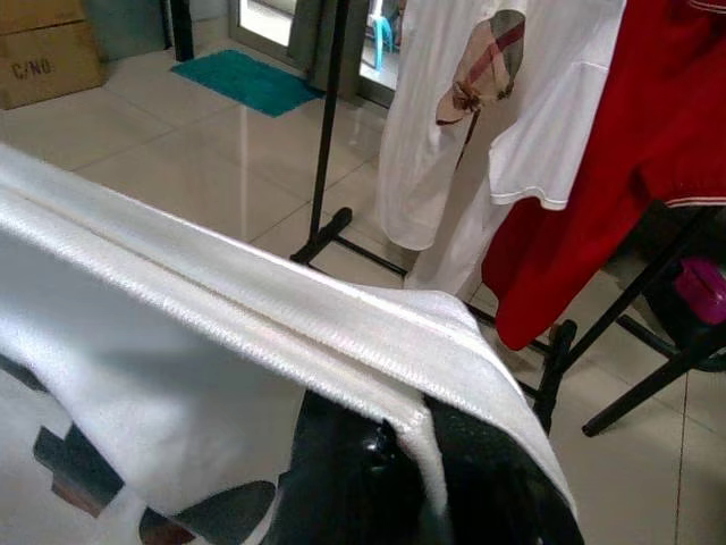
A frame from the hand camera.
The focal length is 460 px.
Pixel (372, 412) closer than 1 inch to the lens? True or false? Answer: False
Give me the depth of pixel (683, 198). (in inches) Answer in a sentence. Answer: Pixel (683, 198) sits about 21.9 inches away.
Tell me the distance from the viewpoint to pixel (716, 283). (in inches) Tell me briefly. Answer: Maybe 41.0 inches.
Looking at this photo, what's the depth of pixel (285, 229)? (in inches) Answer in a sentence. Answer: Pixel (285, 229) sits about 46.1 inches away.
